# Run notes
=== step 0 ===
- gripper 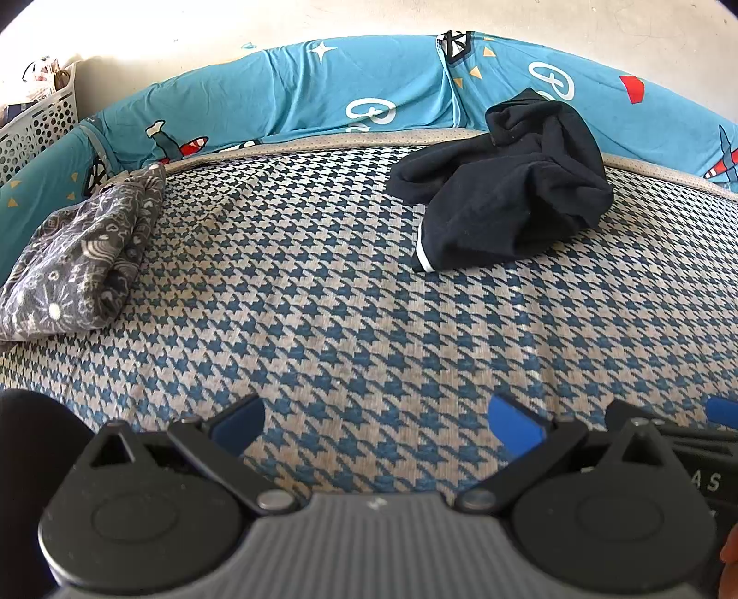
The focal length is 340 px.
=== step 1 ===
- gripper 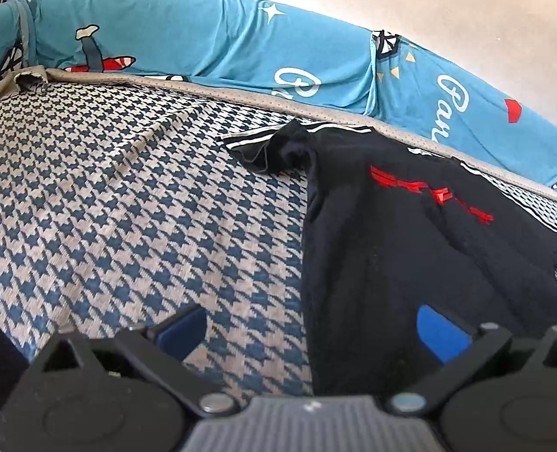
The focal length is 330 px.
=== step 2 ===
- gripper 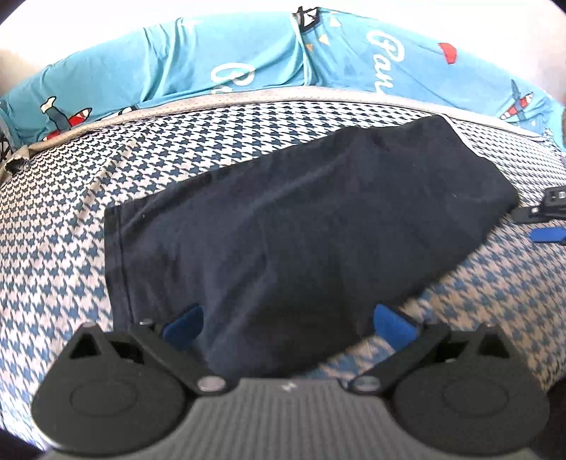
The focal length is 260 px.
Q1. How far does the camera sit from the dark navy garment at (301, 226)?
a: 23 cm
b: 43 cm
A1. a

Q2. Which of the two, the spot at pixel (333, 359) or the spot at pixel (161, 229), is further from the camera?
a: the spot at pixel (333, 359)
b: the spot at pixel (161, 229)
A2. b

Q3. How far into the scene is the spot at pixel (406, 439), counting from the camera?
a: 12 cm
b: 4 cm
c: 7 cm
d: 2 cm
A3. b

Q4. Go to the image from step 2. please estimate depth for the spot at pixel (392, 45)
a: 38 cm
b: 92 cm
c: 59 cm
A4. a

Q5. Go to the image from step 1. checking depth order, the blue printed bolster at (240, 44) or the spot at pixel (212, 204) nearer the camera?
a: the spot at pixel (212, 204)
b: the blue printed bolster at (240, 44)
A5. a

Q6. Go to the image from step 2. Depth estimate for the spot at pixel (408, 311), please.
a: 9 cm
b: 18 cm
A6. b

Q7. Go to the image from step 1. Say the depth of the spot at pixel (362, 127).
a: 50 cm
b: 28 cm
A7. a

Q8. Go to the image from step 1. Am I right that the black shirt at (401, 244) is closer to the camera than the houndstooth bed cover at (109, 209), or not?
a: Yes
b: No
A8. b

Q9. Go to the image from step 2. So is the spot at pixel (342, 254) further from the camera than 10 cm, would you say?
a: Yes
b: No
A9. a

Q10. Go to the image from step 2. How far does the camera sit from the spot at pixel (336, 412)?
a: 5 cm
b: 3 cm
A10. a

